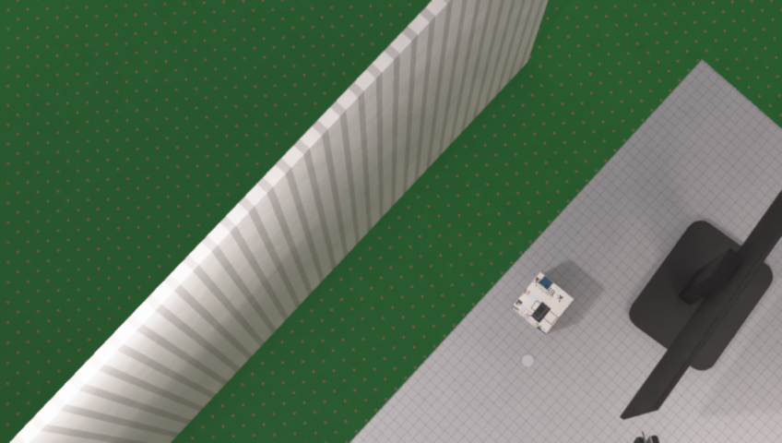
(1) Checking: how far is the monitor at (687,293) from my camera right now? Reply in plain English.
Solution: Measured from the camera, the monitor at (687,293) is 2.61 m away.
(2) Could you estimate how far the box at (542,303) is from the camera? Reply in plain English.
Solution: The distance between the camera and the box at (542,303) comes out to 2.62 m.
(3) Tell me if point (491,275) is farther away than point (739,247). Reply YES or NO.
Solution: YES
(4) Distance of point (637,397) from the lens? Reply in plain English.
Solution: From where the picture was taken, point (637,397) is about 2.48 m away.
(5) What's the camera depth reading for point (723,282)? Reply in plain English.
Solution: In this image, the depth of point (723,282) is roughly 2.41 m.
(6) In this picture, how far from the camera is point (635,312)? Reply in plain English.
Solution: Point (635,312) appears at a camera distance of 2.68 m.
